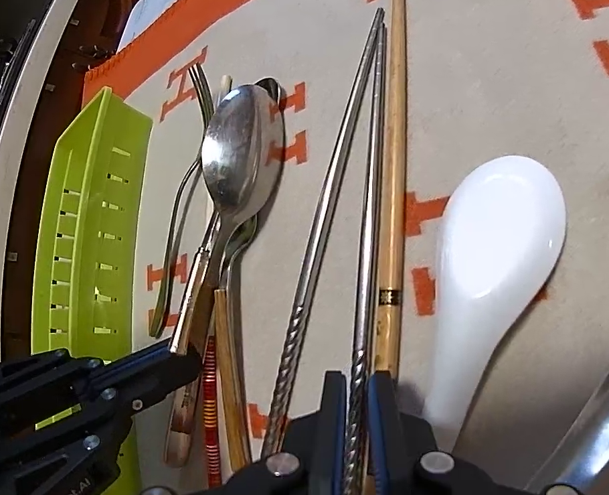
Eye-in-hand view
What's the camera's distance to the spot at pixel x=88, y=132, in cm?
approximately 31.0 cm

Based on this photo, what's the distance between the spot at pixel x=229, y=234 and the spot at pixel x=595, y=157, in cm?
approximately 15.3 cm

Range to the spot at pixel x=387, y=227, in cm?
approximately 14.4 cm

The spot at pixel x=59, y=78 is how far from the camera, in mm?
approximately 478 mm

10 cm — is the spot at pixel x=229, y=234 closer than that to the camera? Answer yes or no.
no

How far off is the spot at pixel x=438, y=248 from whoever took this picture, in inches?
approximately 5.2 in

